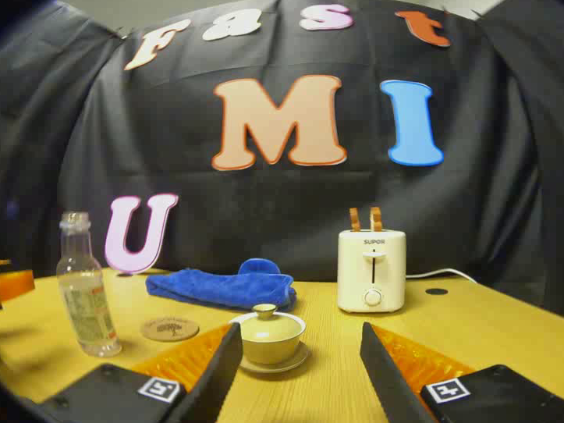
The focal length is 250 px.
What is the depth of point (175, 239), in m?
0.73
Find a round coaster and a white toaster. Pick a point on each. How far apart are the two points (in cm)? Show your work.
Round coaster: pixel (166, 329), depth ≈ 31.6 cm
White toaster: pixel (370, 250), depth ≈ 42.7 cm
Gap in the image plane ≈ 36.1 cm
Depth gap = 42.7 - 31.6 = 11.1 cm
Total distance = √(gap in the image plane² + depth gap²) = √(36.1² + 11.1²) = 37.8 cm
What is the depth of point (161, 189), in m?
0.72
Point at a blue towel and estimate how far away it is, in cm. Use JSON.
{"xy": [260, 285], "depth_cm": 49.4}
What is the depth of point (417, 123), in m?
0.64
